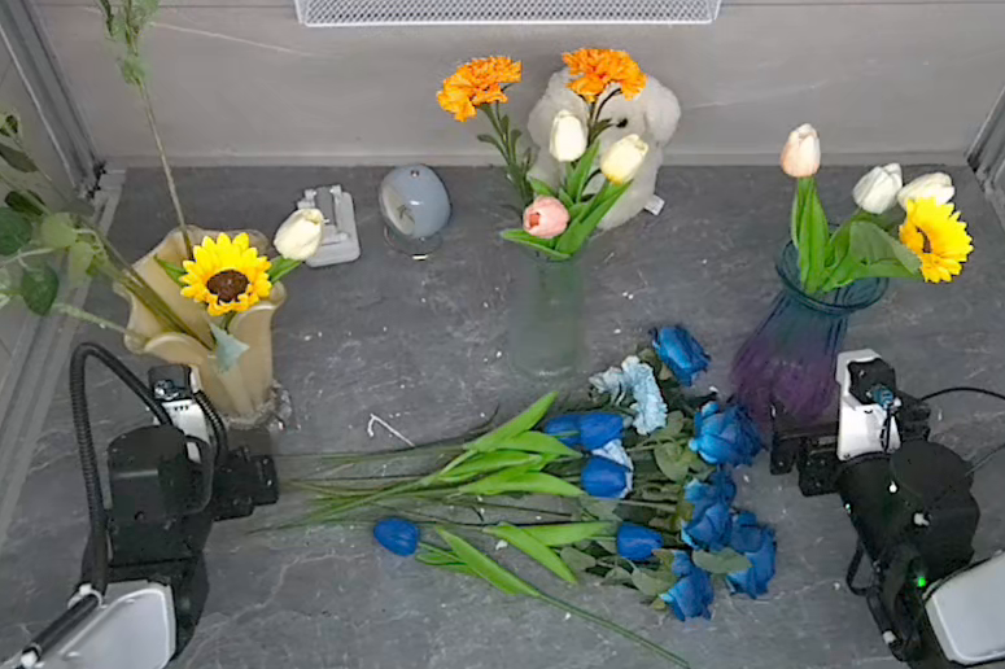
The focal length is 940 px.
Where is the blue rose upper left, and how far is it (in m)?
(498, 554), 0.902 m
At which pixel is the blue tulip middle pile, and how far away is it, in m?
(634, 541), 0.865 m
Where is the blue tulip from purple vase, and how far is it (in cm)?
(521, 464), 87.8 cm
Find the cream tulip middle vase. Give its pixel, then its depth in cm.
(567, 139), 83.0 cm
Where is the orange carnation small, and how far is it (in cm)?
(483, 82), 80.9 cm
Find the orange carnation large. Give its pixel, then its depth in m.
(593, 71), 0.829 m
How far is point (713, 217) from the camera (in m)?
1.170
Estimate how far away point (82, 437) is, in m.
0.664
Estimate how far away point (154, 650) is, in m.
0.617
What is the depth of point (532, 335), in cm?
98.5
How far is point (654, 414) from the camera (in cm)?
89.0
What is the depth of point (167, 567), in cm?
67.2
